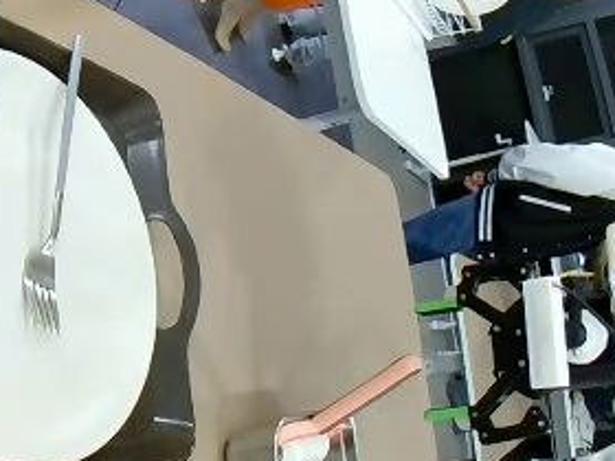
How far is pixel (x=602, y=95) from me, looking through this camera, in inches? 156.9
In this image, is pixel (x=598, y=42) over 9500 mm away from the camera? No
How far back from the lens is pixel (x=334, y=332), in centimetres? 93.2
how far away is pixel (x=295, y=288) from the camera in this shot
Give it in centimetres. 85.3
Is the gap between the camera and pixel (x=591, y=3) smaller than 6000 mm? Yes
